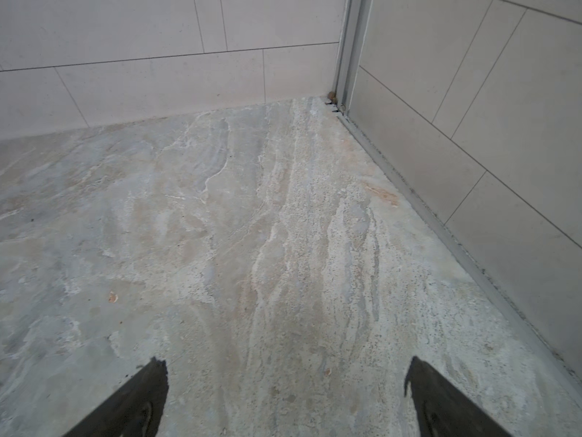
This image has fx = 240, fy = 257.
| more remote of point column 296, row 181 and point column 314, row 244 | Point column 296, row 181. |
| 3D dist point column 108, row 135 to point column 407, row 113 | 457 millimeters. |
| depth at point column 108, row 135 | 383 millimeters. |
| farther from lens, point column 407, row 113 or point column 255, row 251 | Point column 407, row 113. |
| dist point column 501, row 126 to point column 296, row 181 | 226 millimeters. |
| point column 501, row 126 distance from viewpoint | 265 millimeters. |
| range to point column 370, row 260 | 257 millimeters. |
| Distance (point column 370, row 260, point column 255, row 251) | 122 millimeters. |
